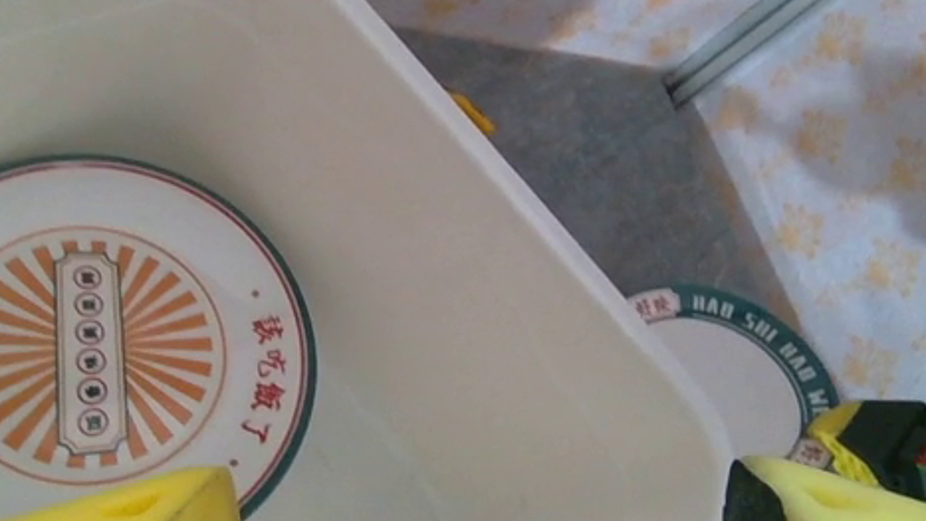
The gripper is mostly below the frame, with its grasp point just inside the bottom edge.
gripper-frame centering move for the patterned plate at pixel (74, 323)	Left 17.3 cm, then down 11.4 cm.
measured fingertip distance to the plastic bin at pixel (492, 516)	33.2 cm.
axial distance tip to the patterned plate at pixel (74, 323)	20.3 cm.
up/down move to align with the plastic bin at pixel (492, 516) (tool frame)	Down 24.5 cm.
